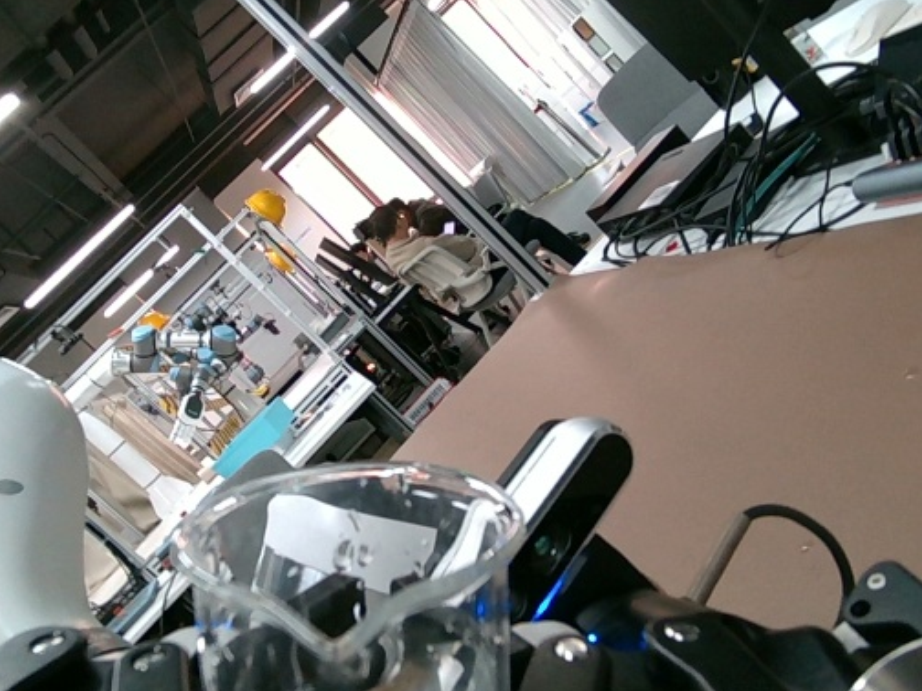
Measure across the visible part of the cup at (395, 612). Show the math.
Physical span ≈ 4.8 cm
Edge pixels: (196, 612), (507, 612)
Apparent span = 507 - 196 = 311 px
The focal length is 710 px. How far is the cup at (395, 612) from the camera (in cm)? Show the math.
Distance from the camera = focal length * physical span / apparent span = 710 * 4.8 / 311 = 11.0 cm
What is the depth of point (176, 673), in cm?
10.5
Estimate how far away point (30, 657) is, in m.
0.099
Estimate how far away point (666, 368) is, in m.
0.732
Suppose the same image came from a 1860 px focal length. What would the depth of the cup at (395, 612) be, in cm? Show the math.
Distance from the camera = focal length * physical span / apparent span = 1860 * 4.8 / 311 = 28.7 cm
